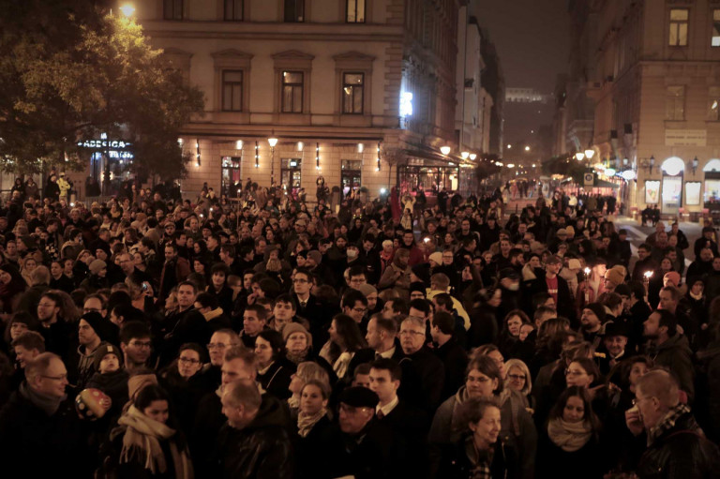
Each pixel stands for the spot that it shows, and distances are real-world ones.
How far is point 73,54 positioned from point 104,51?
3.51 feet

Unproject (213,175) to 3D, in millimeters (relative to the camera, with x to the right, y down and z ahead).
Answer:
(-7845, -3409, 49281)

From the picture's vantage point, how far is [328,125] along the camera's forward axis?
158 ft

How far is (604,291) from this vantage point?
1298 cm

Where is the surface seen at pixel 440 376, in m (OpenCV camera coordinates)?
(0.60, 1.03, 6.95)

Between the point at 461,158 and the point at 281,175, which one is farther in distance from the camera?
the point at 461,158

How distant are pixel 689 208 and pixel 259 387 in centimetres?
4863

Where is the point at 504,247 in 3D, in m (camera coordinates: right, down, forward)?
(2.32, 0.14, 14.78)

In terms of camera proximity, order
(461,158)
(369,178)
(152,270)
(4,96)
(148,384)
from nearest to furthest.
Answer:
(148,384) → (152,270) → (4,96) → (369,178) → (461,158)

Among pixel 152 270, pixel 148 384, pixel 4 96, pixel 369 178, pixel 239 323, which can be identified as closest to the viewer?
pixel 148 384

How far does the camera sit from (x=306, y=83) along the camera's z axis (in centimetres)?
4822

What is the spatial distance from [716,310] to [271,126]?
133 ft

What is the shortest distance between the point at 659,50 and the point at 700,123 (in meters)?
4.72

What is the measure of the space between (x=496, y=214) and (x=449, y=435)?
18098mm

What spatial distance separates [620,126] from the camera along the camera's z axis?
63406 millimetres

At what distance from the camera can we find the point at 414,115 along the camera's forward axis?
5362 cm

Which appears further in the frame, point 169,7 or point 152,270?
point 169,7

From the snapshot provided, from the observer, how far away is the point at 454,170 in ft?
189

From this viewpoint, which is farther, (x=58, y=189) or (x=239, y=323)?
(x=58, y=189)

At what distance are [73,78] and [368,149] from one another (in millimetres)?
19614

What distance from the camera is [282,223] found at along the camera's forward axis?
62.1 feet

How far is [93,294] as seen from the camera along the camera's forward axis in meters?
8.80

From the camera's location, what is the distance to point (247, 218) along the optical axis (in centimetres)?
2141
